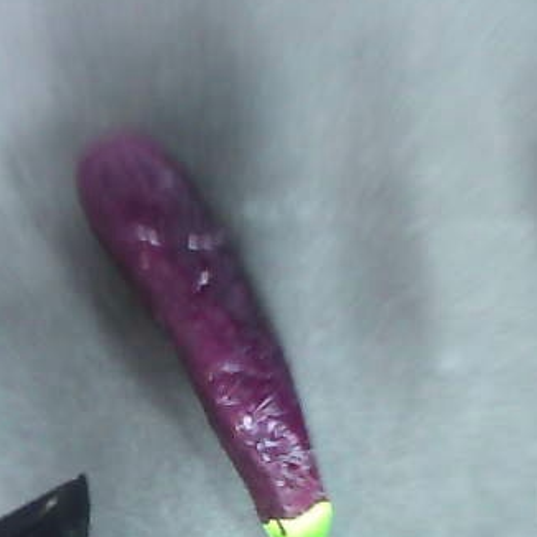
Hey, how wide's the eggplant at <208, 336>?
33 mm
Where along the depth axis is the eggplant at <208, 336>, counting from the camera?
248 mm
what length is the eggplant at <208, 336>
160 mm
